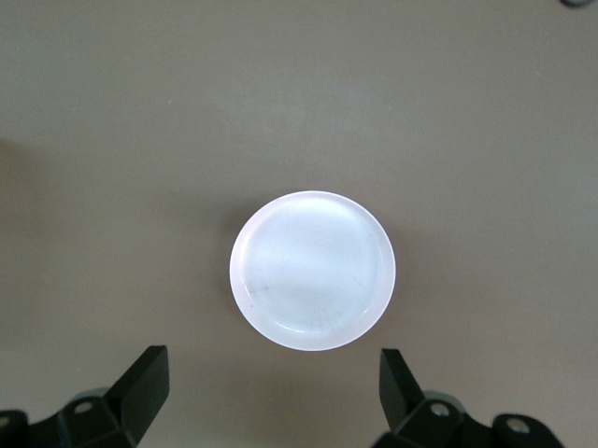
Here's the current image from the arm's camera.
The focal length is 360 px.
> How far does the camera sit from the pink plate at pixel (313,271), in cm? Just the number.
42.1
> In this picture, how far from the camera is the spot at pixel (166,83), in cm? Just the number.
39.5
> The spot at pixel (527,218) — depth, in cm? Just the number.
40.9
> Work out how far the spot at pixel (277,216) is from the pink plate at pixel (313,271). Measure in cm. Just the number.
7.7
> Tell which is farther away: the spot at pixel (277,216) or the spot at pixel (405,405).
spot at pixel (277,216)
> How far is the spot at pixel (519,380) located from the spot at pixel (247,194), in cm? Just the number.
40.2
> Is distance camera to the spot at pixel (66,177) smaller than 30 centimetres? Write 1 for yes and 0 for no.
0
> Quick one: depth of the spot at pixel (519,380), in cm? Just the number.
44.1
